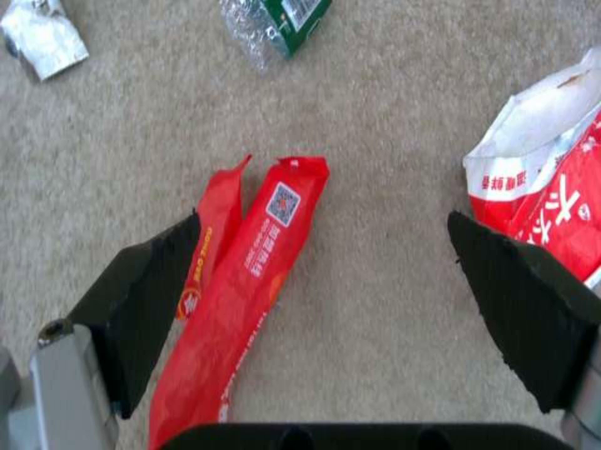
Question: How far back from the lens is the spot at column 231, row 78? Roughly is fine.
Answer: 28 centimeters.

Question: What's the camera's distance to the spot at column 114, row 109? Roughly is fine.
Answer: 28 centimeters.

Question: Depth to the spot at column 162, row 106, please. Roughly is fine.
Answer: 28 centimeters.

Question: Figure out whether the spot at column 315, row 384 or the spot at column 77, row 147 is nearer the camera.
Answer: The spot at column 315, row 384.

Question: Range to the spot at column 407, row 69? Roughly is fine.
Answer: 26 centimeters.

